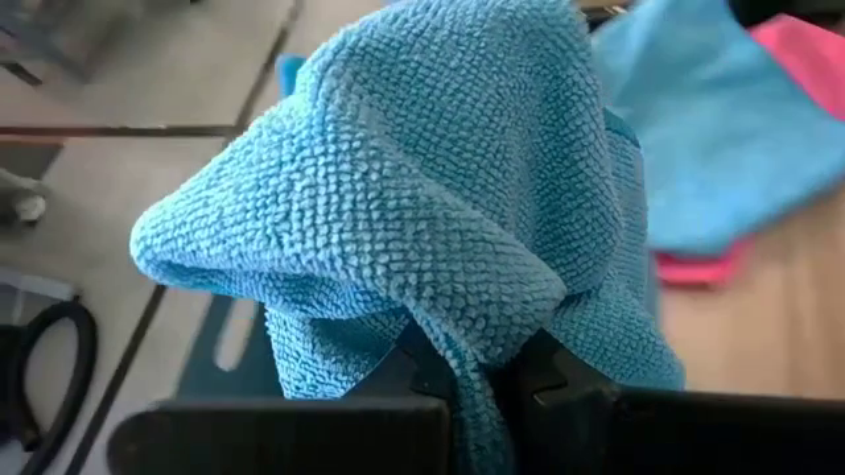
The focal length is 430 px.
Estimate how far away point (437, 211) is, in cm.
7.9
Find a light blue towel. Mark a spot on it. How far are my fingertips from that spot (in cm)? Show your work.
Where the fingertips would meet: pixel (464, 315), depth ~ 11.0 cm
Light blue towel: pixel (409, 198), depth ~ 7.9 cm
Forward = object depth - fingertip depth = 7.9 - 11.0 = -3.1 cm
Right of the fingertips ~ -1.3 cm
Down from the fingertips ~ -2.7 cm
Total distance = sqrt(forward**2 + right**2 + down**2) = sqrt((-3.1)**2 + (-1.3)**2 + (-2.7)**2) = 4.3 cm
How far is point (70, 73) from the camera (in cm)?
265.6
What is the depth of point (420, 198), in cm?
7.9
